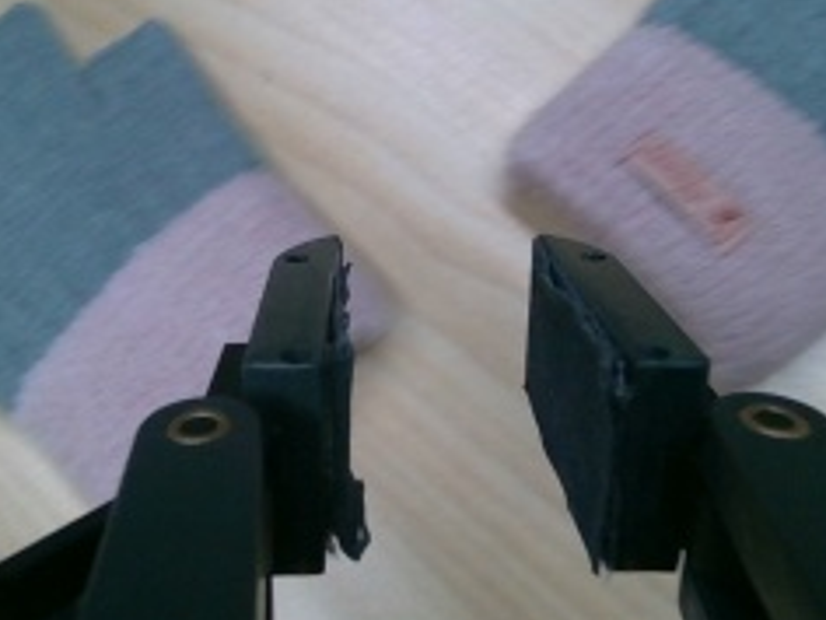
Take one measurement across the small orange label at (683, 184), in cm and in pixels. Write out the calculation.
Physical size ~ 3.1 cm
Edge pixels: (639, 140), (738, 240)
Size in pixels = sqrt((738 - 639)**2 + (240 - 140)**2) = 141 px
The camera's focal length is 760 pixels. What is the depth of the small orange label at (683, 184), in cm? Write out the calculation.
Distance from the camera = focal length * physical size / size in pixels = 760 * 3.1 / 141 = 16.7 cm
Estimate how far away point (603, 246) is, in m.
0.17
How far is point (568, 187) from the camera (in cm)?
17.6
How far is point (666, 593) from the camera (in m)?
0.16
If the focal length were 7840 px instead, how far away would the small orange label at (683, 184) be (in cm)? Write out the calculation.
Distance from the camera = focal length * physical size / size in pixels = 7840 * 3.1 / 141 = 172.4 cm
